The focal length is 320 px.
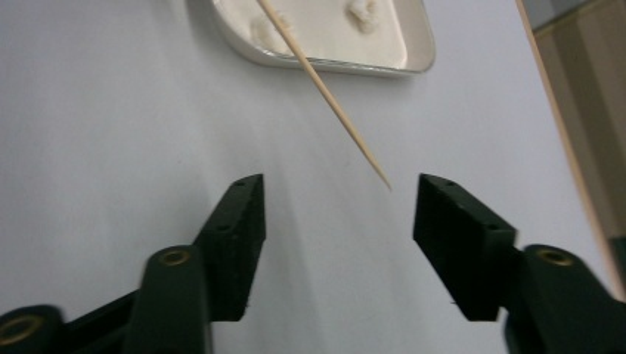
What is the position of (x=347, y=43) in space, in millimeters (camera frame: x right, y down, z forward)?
(21, -79, 190)

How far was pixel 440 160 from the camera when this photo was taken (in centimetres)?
21.9

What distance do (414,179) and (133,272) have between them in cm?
15.7

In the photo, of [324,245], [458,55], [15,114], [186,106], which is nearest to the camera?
[15,114]

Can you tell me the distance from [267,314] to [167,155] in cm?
7.4

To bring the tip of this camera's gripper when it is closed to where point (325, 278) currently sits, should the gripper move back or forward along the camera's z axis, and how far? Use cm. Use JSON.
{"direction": "forward", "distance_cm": 3.5}

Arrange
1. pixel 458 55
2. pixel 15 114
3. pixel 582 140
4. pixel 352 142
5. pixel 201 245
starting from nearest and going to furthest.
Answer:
pixel 201 245, pixel 15 114, pixel 352 142, pixel 458 55, pixel 582 140

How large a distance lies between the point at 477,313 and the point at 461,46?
10.27 inches

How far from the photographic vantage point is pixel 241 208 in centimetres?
7.7

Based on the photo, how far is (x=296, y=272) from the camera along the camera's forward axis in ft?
0.46

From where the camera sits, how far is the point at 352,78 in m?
0.19

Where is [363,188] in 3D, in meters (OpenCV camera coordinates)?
(0.028, 0.006, 0.174)

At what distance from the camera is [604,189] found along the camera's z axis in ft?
3.69

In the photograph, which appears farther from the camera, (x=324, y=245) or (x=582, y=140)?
(x=582, y=140)

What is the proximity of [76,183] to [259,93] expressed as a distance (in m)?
0.08

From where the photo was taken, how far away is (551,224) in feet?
0.96

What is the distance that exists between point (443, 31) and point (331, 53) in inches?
5.37

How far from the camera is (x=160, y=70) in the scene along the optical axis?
0.420 ft

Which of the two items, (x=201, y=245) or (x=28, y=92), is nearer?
(x=201, y=245)

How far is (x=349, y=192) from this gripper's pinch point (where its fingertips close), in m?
0.06

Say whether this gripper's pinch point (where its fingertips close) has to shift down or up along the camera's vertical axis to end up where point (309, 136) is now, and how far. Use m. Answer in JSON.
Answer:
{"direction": "up", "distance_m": 0.027}

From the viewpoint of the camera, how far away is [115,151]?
0.11 m

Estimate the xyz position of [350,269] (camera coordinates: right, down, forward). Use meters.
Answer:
(0.019, 0.045, 0.157)

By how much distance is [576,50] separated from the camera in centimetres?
113.3

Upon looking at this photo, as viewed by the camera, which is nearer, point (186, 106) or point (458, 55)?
point (186, 106)

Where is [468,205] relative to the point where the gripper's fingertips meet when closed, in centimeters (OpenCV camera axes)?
(2.9, 0.1, -3.5)

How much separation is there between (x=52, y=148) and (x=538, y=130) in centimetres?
38.7
